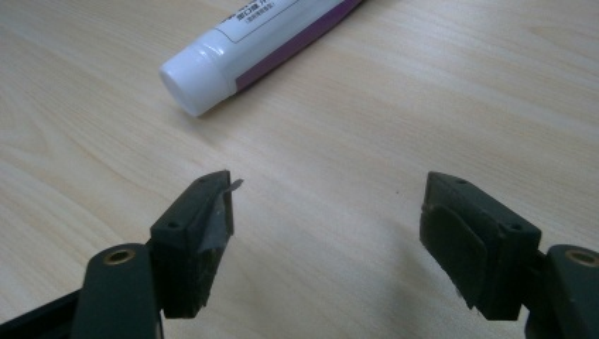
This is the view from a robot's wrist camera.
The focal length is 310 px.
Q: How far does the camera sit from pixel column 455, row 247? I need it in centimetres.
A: Its depth is about 8.0 centimetres.
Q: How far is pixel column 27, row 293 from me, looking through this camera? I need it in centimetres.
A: Around 12.2 centimetres.
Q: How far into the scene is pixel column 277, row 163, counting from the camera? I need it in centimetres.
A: Estimated at 14.2 centimetres.
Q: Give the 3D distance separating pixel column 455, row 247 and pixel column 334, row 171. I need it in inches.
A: My estimate is 2.6 inches.
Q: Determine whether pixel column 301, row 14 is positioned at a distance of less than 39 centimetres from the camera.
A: Yes
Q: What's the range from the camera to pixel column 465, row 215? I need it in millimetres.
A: Around 77 millimetres.
